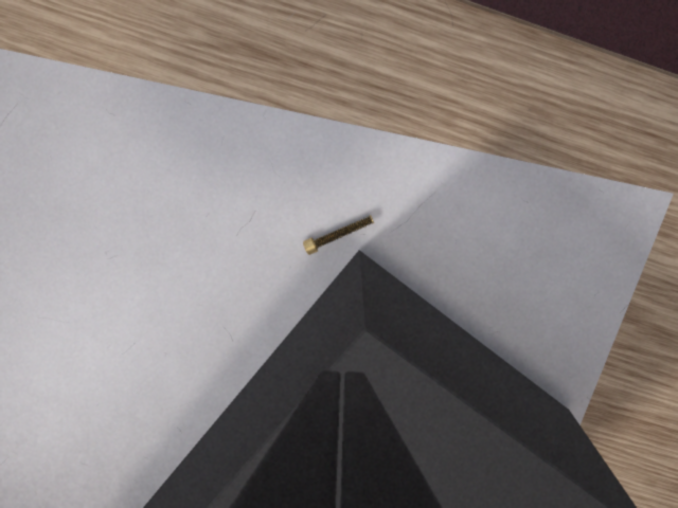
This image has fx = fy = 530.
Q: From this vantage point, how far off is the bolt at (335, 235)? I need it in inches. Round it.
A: 10 inches
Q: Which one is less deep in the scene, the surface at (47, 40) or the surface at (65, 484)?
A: the surface at (47, 40)
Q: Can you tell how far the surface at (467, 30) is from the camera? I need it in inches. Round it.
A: 9 inches
